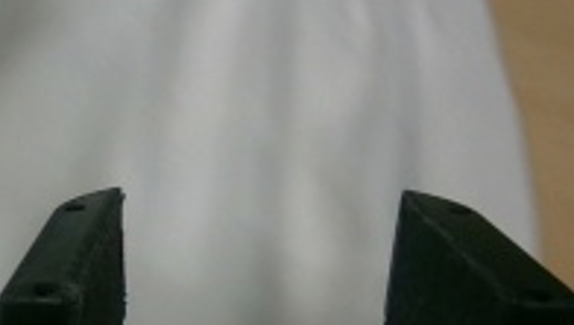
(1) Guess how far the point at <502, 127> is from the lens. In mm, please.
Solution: 223 millimeters
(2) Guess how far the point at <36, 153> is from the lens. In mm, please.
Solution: 186 millimeters
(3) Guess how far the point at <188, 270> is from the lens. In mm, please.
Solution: 171 millimeters
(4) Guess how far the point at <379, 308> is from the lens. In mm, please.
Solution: 175 millimeters
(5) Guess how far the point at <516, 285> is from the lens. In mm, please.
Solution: 78 millimeters
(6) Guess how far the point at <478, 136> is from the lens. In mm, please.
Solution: 219 millimeters
